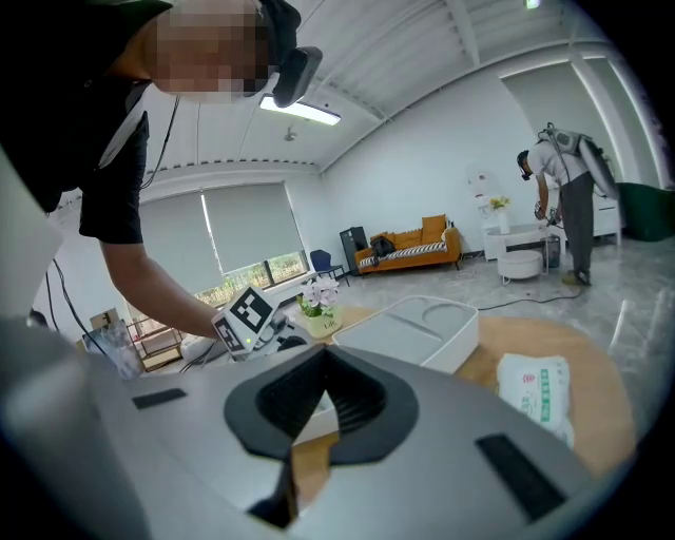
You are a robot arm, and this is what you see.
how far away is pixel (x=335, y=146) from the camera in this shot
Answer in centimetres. 301.5
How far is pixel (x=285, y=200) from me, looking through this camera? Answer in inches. 131.1
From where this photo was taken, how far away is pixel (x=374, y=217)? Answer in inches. 126.5
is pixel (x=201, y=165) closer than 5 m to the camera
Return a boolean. true
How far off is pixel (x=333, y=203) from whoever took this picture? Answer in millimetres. 3857
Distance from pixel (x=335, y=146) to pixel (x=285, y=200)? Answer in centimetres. 168.1
